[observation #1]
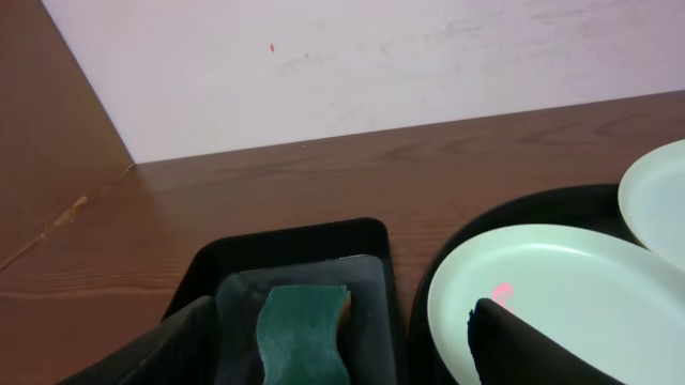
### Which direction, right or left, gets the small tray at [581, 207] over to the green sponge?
left

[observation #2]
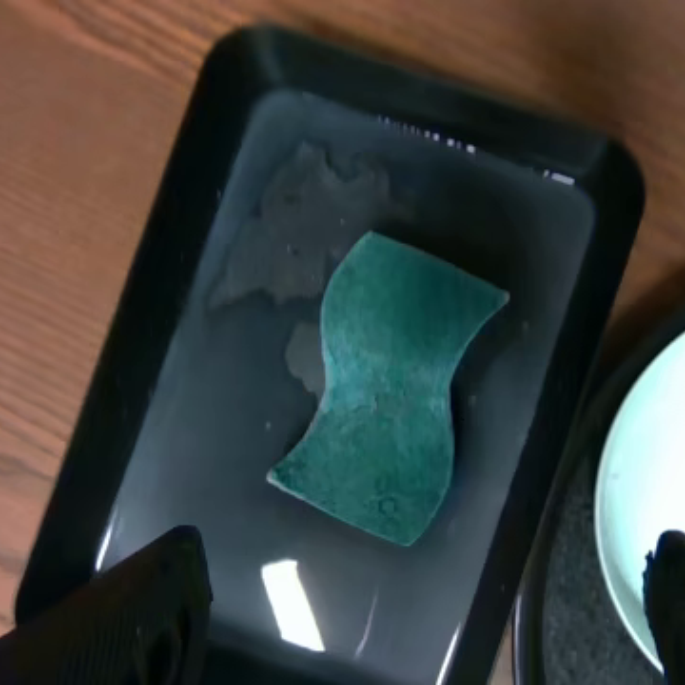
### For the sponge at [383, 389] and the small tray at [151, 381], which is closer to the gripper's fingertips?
sponge

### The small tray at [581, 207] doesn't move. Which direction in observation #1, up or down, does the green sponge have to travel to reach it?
up

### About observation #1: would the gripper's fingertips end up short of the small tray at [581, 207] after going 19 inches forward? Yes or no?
no

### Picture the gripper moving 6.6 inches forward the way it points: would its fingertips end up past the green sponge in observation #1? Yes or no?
yes

